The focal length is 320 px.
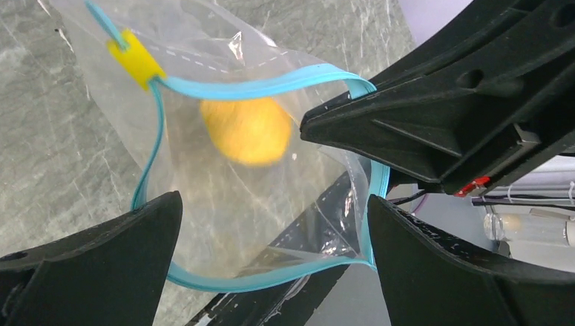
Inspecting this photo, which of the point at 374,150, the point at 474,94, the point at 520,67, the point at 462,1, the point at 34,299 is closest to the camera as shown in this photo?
the point at 34,299

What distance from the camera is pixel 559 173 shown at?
657 mm

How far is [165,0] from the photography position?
36.1cm

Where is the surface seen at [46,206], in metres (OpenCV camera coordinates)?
(-0.214, 0.039, 0.281)

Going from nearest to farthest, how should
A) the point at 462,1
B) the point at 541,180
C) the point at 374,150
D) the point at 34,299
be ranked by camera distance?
1. the point at 34,299
2. the point at 374,150
3. the point at 462,1
4. the point at 541,180

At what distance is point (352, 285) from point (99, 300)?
1.519ft

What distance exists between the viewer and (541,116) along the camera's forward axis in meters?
0.134

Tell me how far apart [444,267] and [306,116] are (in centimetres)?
10.5

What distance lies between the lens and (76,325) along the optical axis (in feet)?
0.246

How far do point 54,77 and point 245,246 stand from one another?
10.46 inches

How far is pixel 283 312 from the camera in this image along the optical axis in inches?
16.25

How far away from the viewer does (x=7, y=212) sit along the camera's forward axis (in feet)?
0.869

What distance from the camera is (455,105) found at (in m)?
0.147

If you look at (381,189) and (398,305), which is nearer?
(398,305)

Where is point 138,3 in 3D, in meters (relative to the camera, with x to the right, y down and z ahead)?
(-0.161, -0.173, 0.343)

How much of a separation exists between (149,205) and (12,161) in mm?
237

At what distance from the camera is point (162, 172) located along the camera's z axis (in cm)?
34.3

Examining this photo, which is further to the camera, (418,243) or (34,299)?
(418,243)

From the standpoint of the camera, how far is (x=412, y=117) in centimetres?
15.3

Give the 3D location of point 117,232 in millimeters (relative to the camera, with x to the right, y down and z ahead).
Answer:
(-50, 20, 94)

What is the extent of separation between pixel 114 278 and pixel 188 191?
275mm

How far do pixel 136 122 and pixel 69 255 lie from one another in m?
0.286

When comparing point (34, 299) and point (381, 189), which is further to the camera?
point (381, 189)
